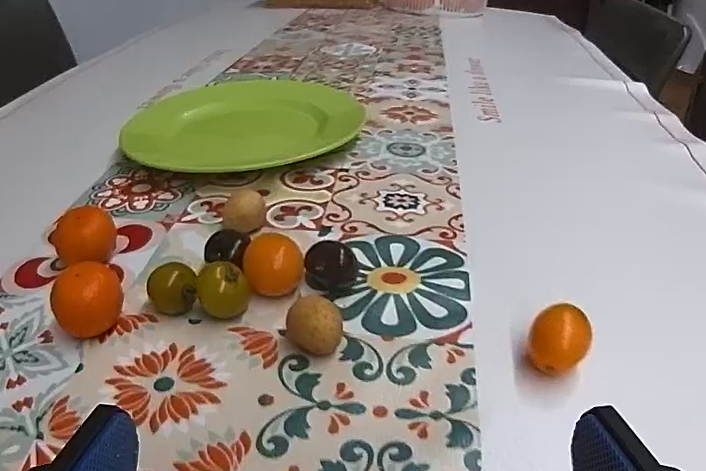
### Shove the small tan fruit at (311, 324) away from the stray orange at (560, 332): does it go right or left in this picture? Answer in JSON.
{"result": "left"}

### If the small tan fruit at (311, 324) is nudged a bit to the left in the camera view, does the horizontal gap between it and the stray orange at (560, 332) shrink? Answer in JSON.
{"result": "no"}

